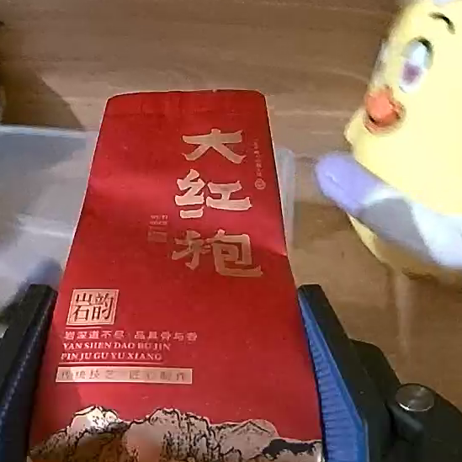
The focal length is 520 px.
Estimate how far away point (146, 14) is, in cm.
38.6
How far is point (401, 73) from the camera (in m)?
0.260
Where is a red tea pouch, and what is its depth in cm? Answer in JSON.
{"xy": [181, 285], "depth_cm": 11.1}
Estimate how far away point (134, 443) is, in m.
0.083
